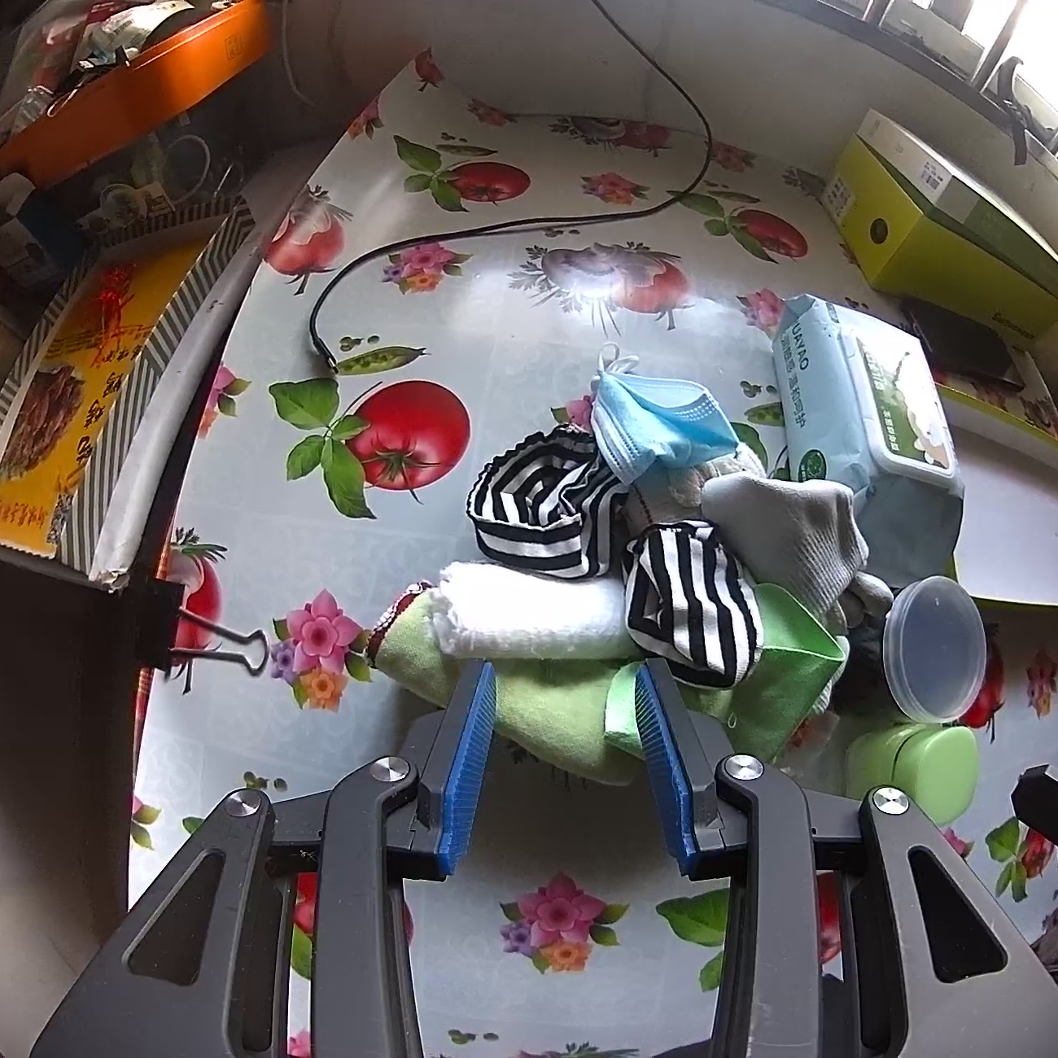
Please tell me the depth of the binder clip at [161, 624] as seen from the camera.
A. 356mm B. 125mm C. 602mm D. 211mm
D
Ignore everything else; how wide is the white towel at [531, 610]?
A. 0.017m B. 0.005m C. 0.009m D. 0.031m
D
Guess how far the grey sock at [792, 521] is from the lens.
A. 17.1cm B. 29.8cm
A
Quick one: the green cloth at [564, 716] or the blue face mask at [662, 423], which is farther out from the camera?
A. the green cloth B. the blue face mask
B
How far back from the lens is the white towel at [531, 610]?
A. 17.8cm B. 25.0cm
A
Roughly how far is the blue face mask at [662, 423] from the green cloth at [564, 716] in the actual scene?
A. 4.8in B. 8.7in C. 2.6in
A
